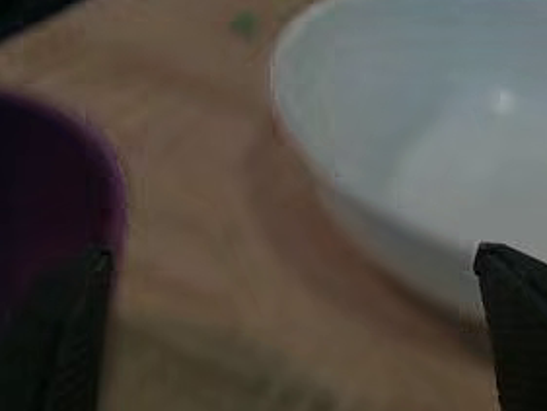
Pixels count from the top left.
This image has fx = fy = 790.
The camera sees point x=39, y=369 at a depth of 74 millimetres.
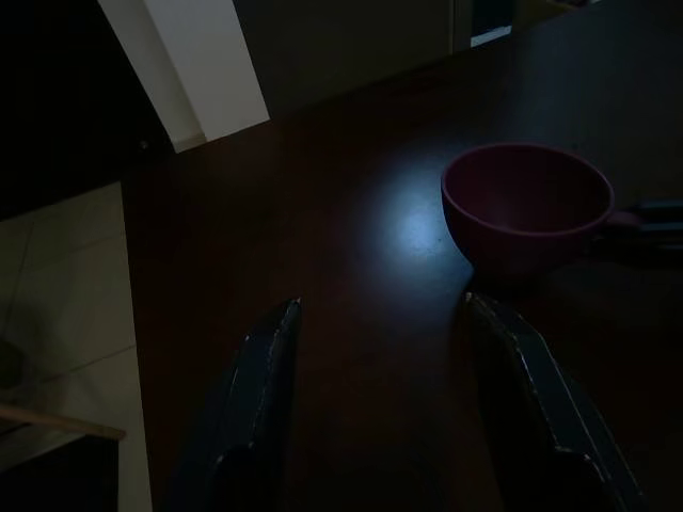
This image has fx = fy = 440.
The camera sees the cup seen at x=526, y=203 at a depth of 296 millimetres.
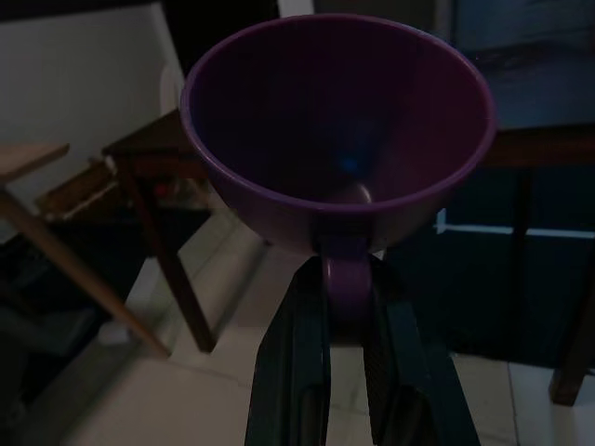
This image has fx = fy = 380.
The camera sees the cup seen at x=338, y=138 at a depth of 154 millimetres.
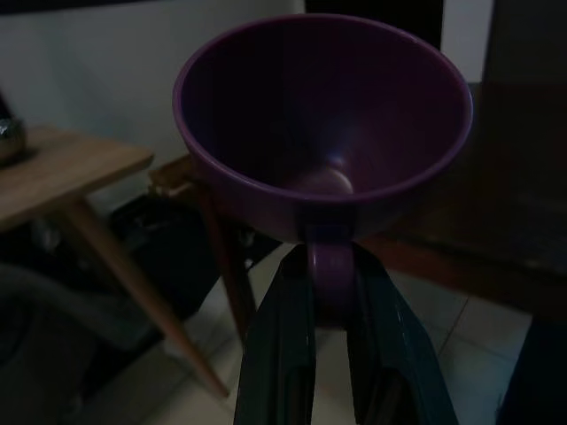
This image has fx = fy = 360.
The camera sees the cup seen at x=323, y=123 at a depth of 163 millimetres.
